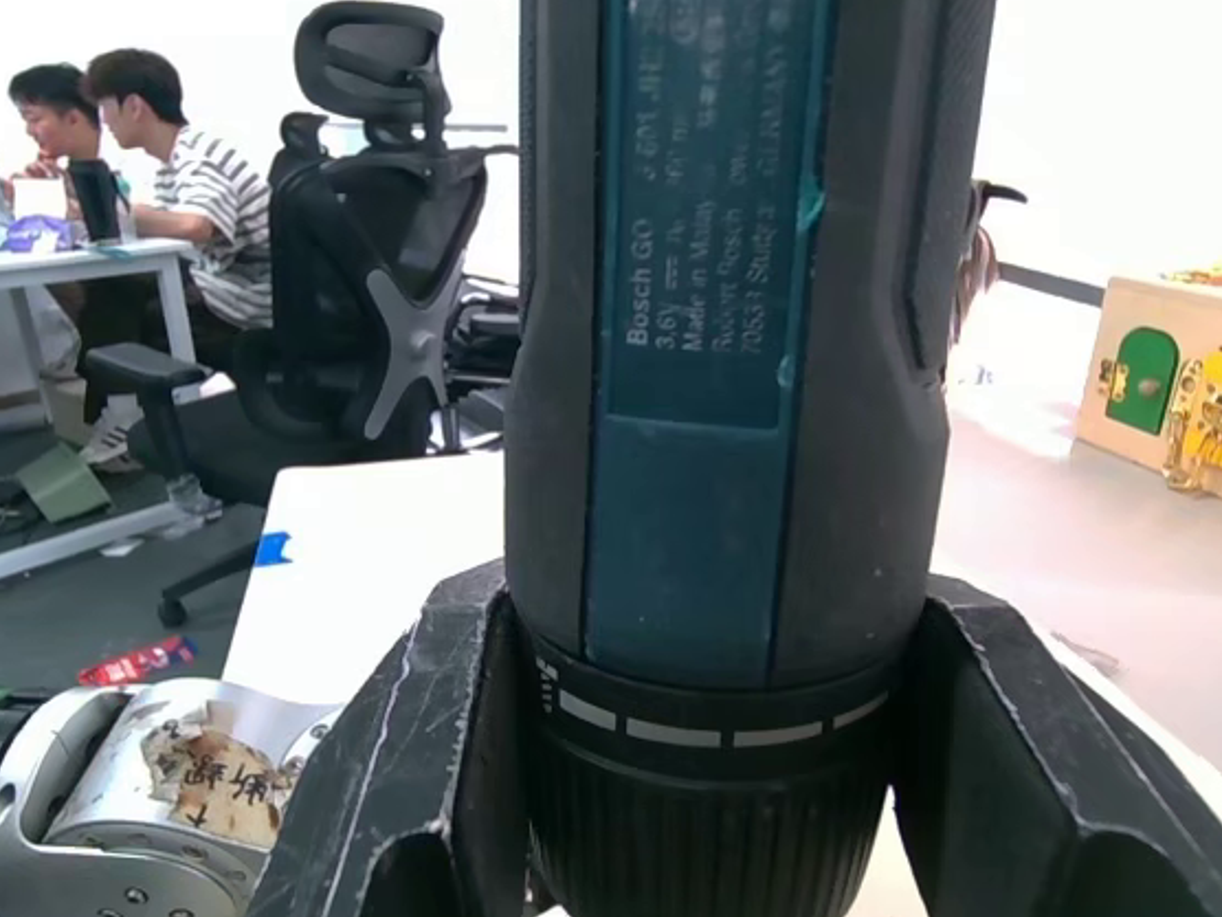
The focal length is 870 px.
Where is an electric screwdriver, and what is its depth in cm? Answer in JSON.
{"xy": [748, 141], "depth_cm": 5.8}
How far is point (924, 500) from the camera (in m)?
0.068
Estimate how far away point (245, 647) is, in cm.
42.2
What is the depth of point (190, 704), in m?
0.226
